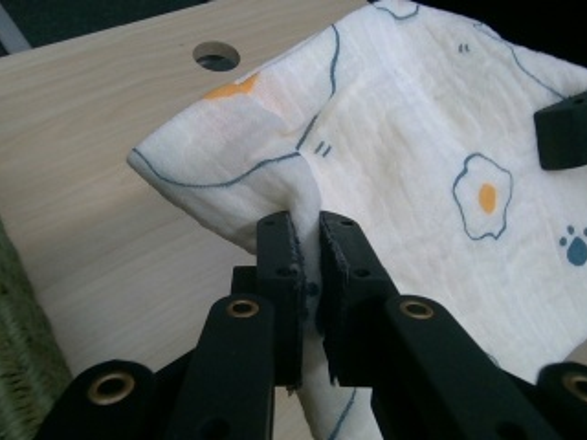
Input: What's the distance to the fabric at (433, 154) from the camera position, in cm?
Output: around 12.3 centimetres
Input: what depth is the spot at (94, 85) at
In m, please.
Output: around 0.353 metres
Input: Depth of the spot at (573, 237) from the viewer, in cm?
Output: around 15.5 centimetres
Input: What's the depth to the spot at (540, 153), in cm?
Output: around 14.7 centimetres
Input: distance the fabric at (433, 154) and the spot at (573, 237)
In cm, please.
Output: around 7.5 centimetres
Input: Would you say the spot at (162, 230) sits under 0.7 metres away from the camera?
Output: yes
